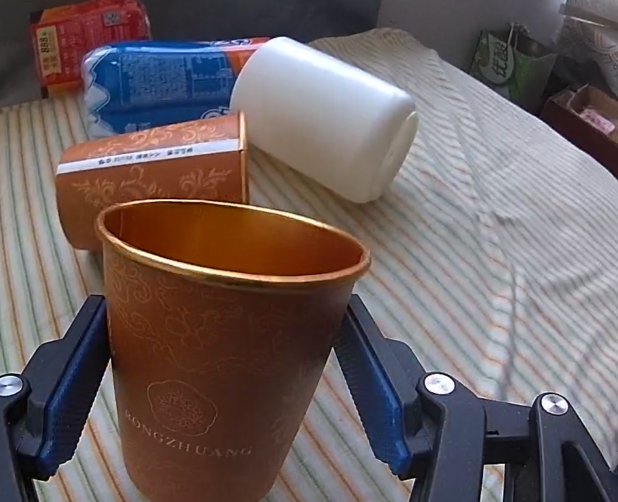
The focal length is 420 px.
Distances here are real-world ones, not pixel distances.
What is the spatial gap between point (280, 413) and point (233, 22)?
1.305ft

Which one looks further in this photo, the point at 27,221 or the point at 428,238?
the point at 428,238

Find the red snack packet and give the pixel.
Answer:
(89, 40)

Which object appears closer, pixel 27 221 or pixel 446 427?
pixel 446 427

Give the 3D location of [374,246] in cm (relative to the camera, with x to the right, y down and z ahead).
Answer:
(3.6, -0.2, 22.7)

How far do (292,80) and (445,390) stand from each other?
18.2 centimetres

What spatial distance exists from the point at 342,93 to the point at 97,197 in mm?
132

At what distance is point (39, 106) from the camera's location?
0.26 m

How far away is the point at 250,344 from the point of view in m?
0.08

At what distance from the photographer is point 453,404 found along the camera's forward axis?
0.08 m

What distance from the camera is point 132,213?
0.353 feet

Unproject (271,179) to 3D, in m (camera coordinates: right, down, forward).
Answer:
(-0.022, -0.044, 0.252)

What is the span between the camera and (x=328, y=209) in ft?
0.79

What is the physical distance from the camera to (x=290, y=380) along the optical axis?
9.3cm

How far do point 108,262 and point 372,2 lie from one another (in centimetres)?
52.3

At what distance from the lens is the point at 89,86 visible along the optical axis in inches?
8.04

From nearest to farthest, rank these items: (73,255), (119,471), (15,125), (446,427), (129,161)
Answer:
(446,427)
(119,471)
(129,161)
(73,255)
(15,125)

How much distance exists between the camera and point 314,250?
0.13 meters
